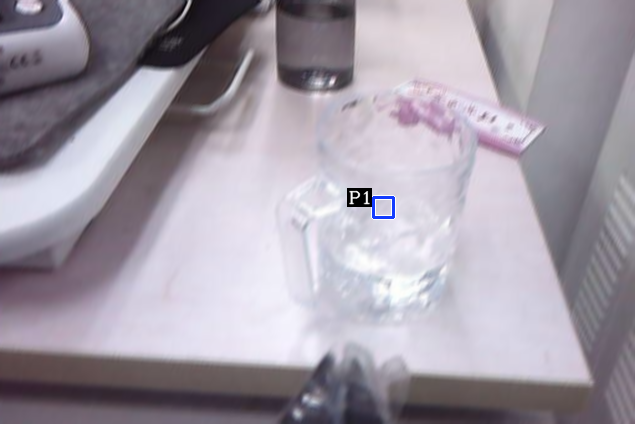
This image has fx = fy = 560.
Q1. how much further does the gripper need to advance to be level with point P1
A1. 14.3 cm

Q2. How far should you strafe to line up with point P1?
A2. right 0.5 cm

